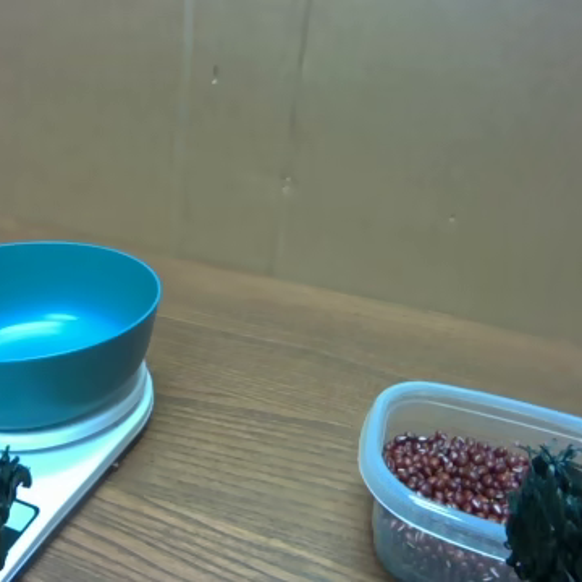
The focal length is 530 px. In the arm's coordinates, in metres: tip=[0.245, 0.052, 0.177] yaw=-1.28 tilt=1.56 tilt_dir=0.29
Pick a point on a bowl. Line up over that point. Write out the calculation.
Bowl: pixel (15, 330)
Where the gripper would land: below the picture
Gap right in the picture ≈ -0.175 m
Gap up in the picture ≈ 0.270 m
Picture right, in the arm's axes = (cos(yaw), sin(yaw)) = (cos(-1.28), sin(-1.28)) = (0.287, -0.958)
Picture up, in the arm's axes = (-sin(yaw), cos(yaw)) = (0.958, 0.287)
Move = gap right · picture right + gap up · picture up = -0.175 · (0.287, -0.958) + 0.270 · (0.958, 0.287) = (0.208, 0.245) m
New position = tip + move = (0.245, 0.052) + (0.208, 0.245) = (0.453, 0.297) m
Distance to move = √(0.208² + 0.245²) = 0.321 m
Lined up already (within 0.02 m)? 0.321 ≥ 0.02, so no
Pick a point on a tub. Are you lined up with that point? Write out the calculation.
Tub: pixel (500, 469)
Where the gripper would land: below the picture
Gap right in the picture ≈ 0.153 m
Gap up in the picture ≈ 0.161 m
Picture right, in the arm's axes = (cos(yaw), sin(yaw)) = (cos(-1.28), sin(-1.28)) = (0.287, -0.958)
Picture up, in the arm's axes = (-sin(yaw), cos(yaw)) = (0.958, 0.287)
Move = gap right · picture right + gap up · picture up = 0.153 · (0.287, -0.958) + 0.161 · (0.958, 0.287) = (0.198, -0.100) m
New position = tip + move = (0.245, 0.052) + (0.198, -0.100) = (0.443, -0.048) m
Distance to move = √(0.198² + (-0.100)²) = 0.222 m
Lined up (within 0.02 m)? 0.222 ≥ 0.02, so no
